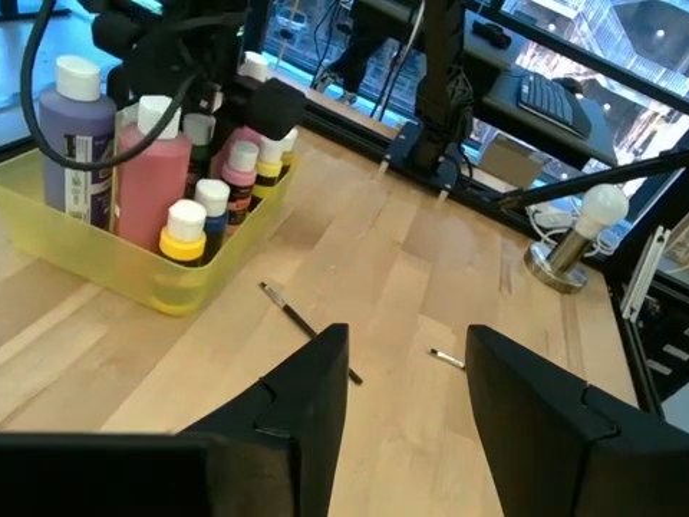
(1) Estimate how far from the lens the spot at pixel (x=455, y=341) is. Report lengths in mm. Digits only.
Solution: 500
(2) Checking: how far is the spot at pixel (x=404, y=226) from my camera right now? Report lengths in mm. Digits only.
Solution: 647
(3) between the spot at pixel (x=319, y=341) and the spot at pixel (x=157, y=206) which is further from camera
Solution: spot at pixel (x=157, y=206)
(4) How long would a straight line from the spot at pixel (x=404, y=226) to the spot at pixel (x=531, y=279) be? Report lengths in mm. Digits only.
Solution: 201
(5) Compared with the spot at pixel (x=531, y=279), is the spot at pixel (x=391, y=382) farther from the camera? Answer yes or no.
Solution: no
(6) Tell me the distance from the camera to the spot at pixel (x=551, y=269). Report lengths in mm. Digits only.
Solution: 664
